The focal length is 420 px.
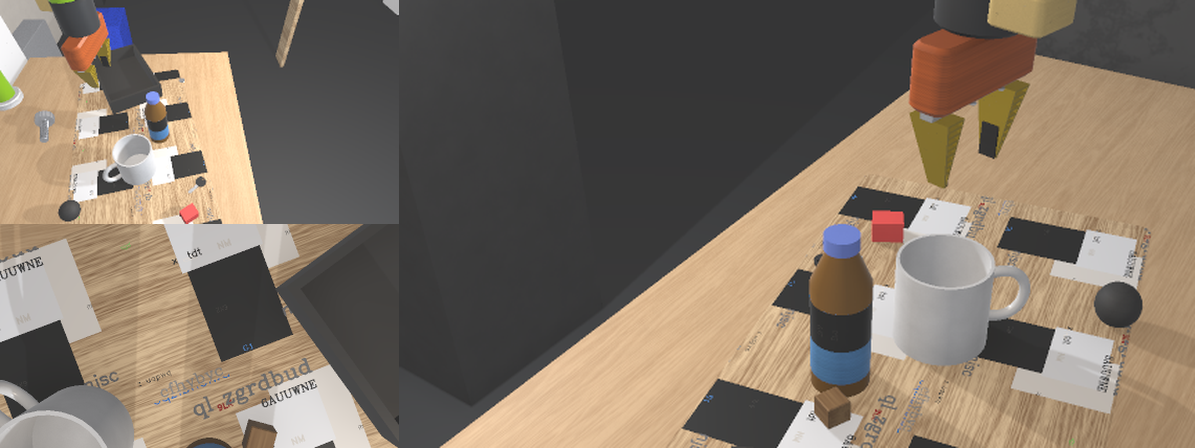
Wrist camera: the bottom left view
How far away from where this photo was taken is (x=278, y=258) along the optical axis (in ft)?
1.15

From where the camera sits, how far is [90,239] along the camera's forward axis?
0.35 m

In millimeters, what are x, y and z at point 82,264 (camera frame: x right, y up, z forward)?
(-98, 60, 351)

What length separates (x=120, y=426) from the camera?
32.4cm

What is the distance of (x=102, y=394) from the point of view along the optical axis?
1.133ft

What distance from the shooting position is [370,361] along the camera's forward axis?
35.5cm

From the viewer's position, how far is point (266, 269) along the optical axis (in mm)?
352

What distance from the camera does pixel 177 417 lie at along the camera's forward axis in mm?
361

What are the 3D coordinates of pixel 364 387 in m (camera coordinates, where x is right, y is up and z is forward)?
(0.123, -0.039, 0.313)

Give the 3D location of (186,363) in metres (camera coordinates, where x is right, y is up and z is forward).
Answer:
(-0.010, -0.022, 0.358)

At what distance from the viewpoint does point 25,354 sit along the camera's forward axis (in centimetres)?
35.7

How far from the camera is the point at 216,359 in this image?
35.8 cm
